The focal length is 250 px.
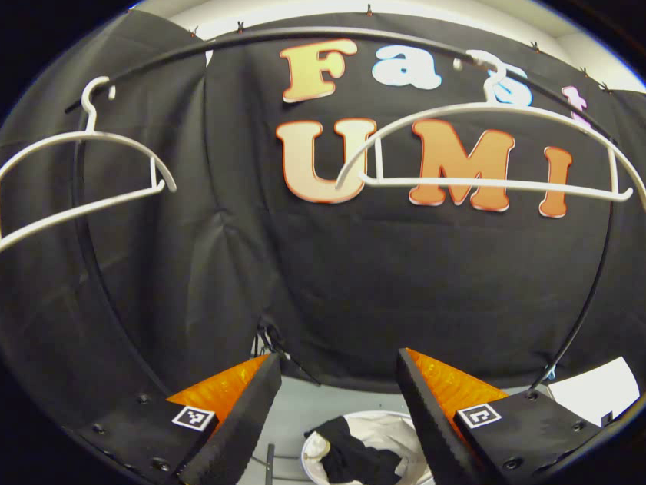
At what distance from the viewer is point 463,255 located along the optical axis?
73.3 centimetres

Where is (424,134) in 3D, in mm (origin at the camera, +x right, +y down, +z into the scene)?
(312, -386, 655)

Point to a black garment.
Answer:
(354, 457)

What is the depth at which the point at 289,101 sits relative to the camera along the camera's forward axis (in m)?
0.739

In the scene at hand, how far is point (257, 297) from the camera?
102.3 centimetres

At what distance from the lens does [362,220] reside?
32.64 inches

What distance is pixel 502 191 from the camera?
2.014 feet

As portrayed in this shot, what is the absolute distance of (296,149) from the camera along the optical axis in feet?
2.597

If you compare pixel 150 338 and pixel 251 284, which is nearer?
pixel 150 338

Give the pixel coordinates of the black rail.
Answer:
(306,32)

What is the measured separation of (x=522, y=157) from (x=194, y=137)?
1141mm

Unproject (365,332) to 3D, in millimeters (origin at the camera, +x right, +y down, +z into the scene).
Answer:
(183, 449, 1005)

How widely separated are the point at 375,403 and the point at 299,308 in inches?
28.35

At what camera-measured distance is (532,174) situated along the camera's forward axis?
22.28 inches

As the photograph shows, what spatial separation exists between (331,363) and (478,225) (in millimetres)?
1010

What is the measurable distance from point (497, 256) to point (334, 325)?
29.46 inches

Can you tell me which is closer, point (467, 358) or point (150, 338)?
point (150, 338)

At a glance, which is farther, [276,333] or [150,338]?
[276,333]

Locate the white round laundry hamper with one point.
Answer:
(400, 430)

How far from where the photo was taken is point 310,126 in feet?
2.469
